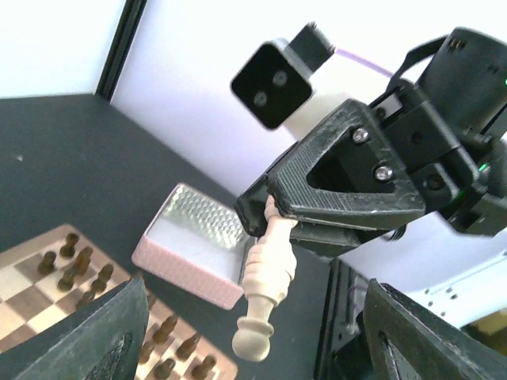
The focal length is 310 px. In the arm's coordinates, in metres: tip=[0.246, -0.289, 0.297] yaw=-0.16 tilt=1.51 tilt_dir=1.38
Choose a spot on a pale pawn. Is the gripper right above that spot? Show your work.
Pale pawn: pixel (270, 264)
Where the gripper would land: (256, 299)
Offset right in the image ≈ 0.001 m
Offset up in the image ≈ 0.009 m
Image right, in the arm's axes = (cos(yaw), sin(yaw)) = (cos(-0.16), sin(-0.16)) = (0.987, -0.159)
Image up, in the arm's axes = (-sin(yaw), cos(yaw)) = (0.159, 0.987)
Move = offset right · image right + offset up · image up = 0.001 · (0.987, -0.159) + 0.009 · (0.159, 0.987) = (0.002, 0.009) m
Target = tip + move = (0.246, -0.289) + (0.002, 0.009) = (0.248, -0.280) m
Distance to move = √(0.002² + 0.009²) = 0.009 m
Lined up (within 0.02 m)? 0.009 < 0.02, so yes
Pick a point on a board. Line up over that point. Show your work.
Board: pixel (34, 305)
Where the gripper would land: (256, 299)
Offset right in the image ≈ -0.108 m
Offset up in the image ≈ 0.142 m
Image right, in the arm's axes = (cos(yaw), sin(yaw)) = (cos(-0.16), sin(-0.16)) = (0.987, -0.159)
Image up, in the arm's axes = (-sin(yaw), cos(yaw)) = (0.159, 0.987)
Move = offset right · image right + offset up · image up = -0.108 · (0.987, -0.159) + 0.142 · (0.159, 0.987) = (-0.084, 0.157) m
Target = tip + move = (0.246, -0.289) + (-0.084, 0.157) = (0.162, -0.132) m
Distance to move = √((-0.084)² + 0.157²) = 0.178 m
Lined up before moving (within 0.02 m)? 0.178 ≥ 0.02, so no
